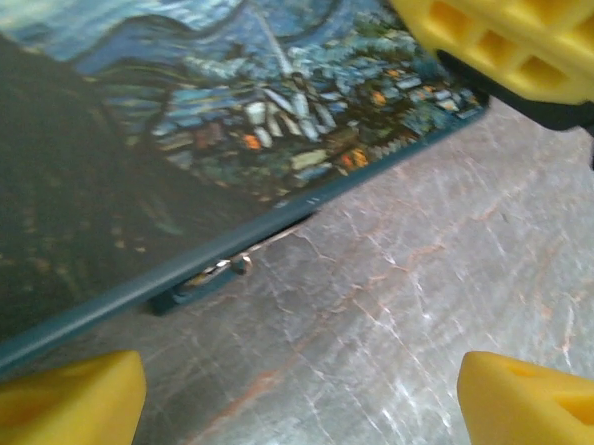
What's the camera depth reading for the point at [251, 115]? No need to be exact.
66 millimeters
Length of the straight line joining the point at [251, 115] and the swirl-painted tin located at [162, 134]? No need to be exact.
15 millimeters
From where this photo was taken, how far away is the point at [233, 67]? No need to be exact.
67 millimeters
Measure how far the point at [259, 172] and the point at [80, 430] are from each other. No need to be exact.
55 millimeters
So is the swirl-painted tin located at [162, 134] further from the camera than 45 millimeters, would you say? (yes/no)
yes
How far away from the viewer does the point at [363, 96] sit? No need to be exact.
82 millimeters
